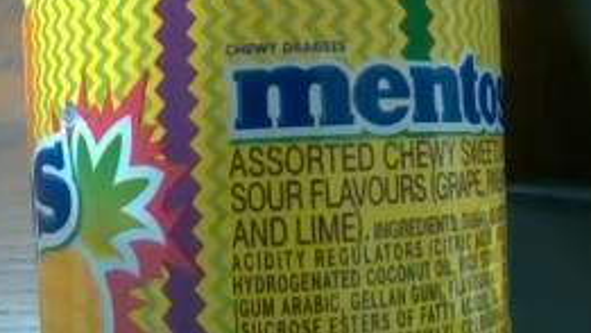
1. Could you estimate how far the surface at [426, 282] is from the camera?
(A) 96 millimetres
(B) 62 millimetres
(B)
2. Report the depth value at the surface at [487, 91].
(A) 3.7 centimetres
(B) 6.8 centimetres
(B)
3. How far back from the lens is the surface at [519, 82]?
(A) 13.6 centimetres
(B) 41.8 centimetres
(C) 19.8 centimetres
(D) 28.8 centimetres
(C)
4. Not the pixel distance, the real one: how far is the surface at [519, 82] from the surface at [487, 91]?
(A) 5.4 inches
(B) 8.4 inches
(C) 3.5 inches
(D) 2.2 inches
(A)
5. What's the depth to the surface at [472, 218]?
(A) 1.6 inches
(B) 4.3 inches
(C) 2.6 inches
(C)
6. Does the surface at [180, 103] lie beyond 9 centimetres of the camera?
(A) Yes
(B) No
(B)
